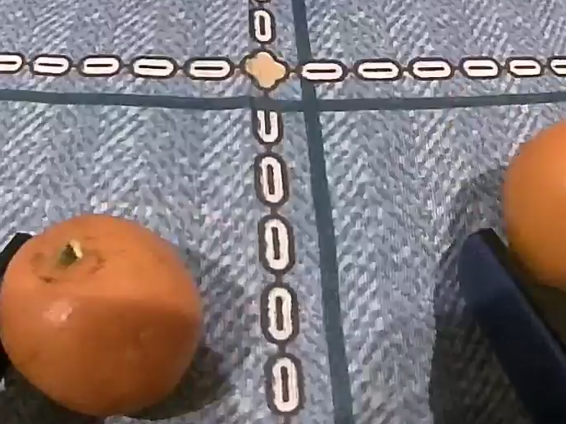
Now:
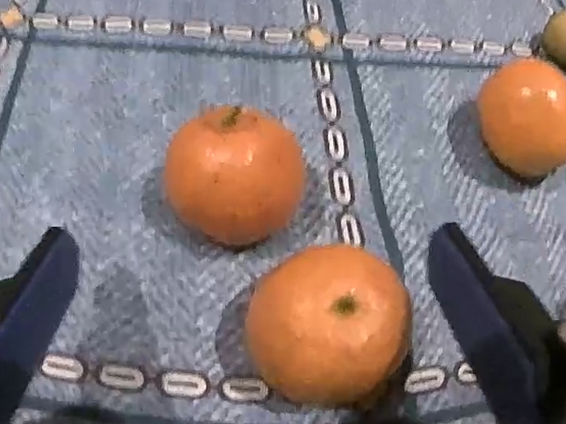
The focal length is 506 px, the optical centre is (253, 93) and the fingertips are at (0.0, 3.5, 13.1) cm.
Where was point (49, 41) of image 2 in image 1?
out of view
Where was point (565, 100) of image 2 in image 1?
out of view
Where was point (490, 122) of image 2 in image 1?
[515, 217]
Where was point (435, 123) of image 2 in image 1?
[431, 201]
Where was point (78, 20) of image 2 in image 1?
out of view
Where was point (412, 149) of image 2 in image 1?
[392, 247]
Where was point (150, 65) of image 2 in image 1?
[36, 122]
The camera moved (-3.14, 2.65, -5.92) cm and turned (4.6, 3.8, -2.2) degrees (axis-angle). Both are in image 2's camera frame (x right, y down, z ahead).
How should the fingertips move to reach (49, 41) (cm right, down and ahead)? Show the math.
Match in image 1: out of view, so can't triangulate
Depth by eye ≈ 18.8 cm
Right of the camera ≈ -8.0 cm
Down from the camera ≈ -2.0 cm
Offset = (right, down, depth) - fingertips = (-8.0, -2.0, 18.8) - (0.0, 3.5, 13.1) = (-8.0, -5.5, 5.7) cm
Between the fingers? no
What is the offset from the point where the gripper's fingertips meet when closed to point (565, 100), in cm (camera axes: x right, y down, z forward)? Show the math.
Match in image 1: out of view, so can't triangulate
Depth by eye ≈ 14.7 cm
Right of the camera ≈ 10.5 cm
Down from the camera ≈ 0.2 cm
Offset = (right, down, depth) - fingertips = (10.5, 0.2, 14.7) - (0.0, 3.5, 13.1) = (10.5, -3.3, 1.6) cm
Between the fingers? no
